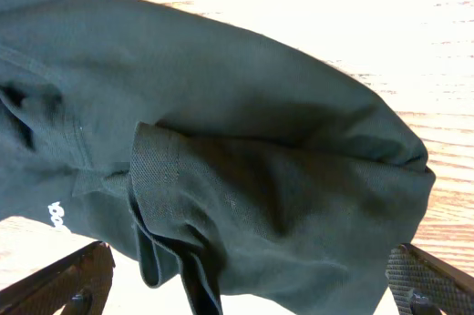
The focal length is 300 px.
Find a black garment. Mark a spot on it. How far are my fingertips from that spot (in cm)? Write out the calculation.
Where the fingertips would meet: at (249, 258), depth ≈ 9.5 cm
Black garment: at (180, 192), depth ≈ 14.4 cm
Ahead = object depth - fingertip depth = 14.4 - 9.5 = 4.9 cm
Right of the fingertips ≈ -3.3 cm
Down from the fingertips ≈ -1.4 cm
Total distance = √(ahead² + right² + down²) = √(4.9² + (-3.3)² + (-1.4)²) = 6.1 cm
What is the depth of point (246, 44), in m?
0.173
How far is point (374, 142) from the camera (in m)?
0.166
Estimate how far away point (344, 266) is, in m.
0.159
